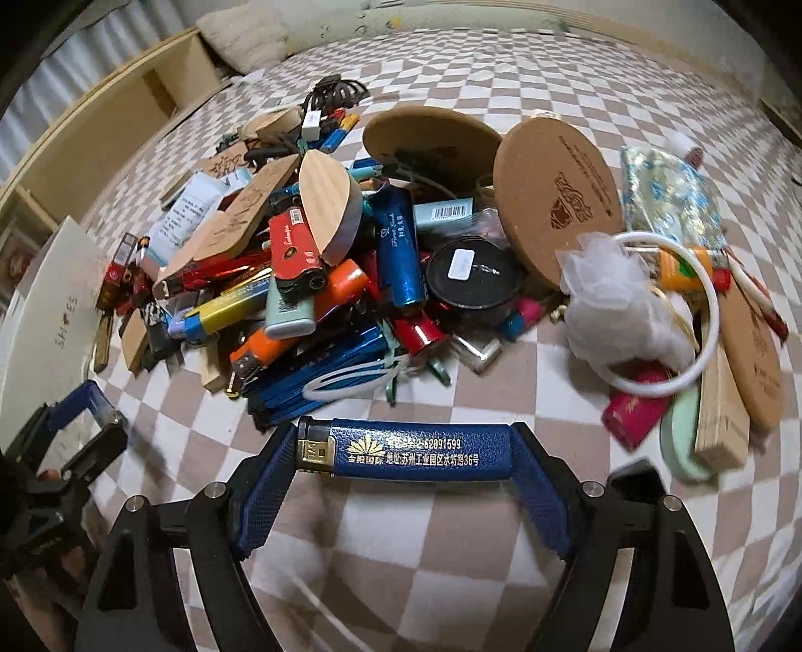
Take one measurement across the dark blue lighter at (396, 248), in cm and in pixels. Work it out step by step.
Actual size ≈ 2.0 cm
Endpoints: (377, 251), (417, 245)
Size in pixels = √((417 - 377)² + (251 - 245)²) = 40 px
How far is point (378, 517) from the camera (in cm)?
12.3
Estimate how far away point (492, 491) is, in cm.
11.9
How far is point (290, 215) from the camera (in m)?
0.155
